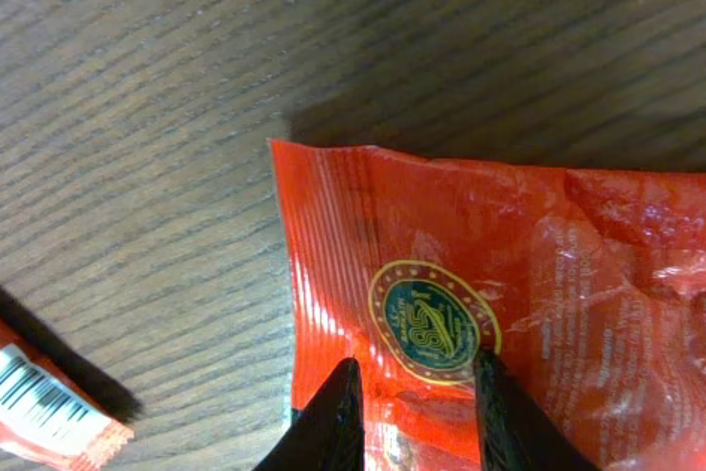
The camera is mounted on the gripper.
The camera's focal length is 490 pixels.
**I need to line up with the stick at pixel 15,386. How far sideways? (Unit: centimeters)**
left by 10 cm

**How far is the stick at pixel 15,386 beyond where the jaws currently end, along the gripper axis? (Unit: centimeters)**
2 cm

